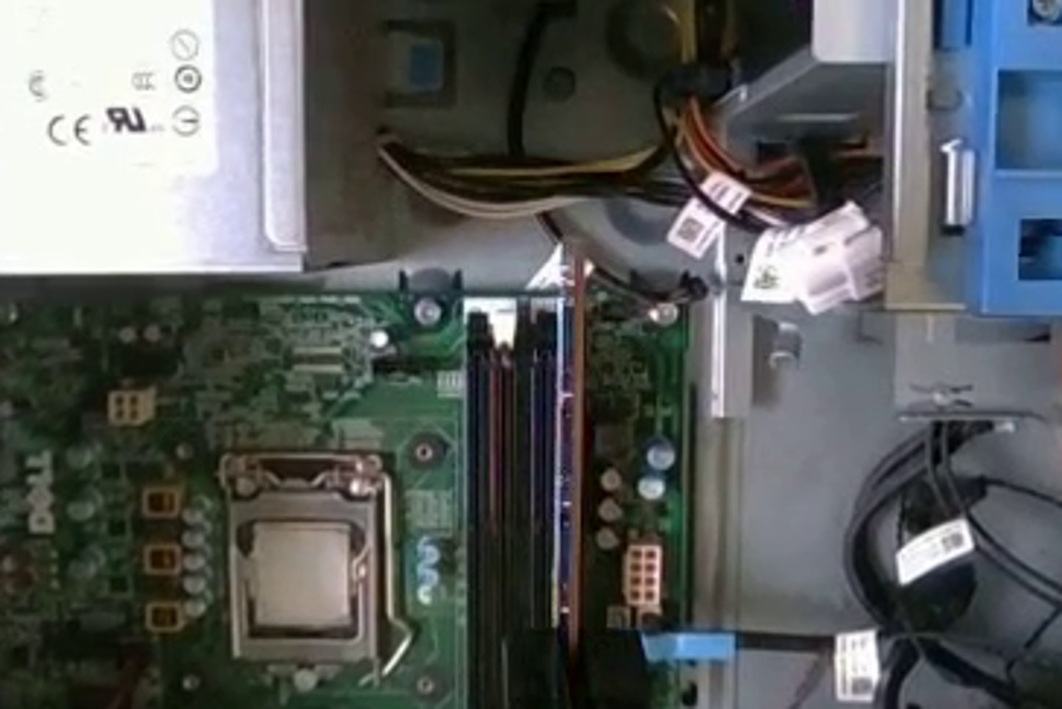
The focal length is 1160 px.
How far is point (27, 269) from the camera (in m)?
0.213
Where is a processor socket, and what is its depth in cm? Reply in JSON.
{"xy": [310, 514], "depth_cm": 35.7}
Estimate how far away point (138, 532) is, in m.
0.363
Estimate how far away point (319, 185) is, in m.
0.227
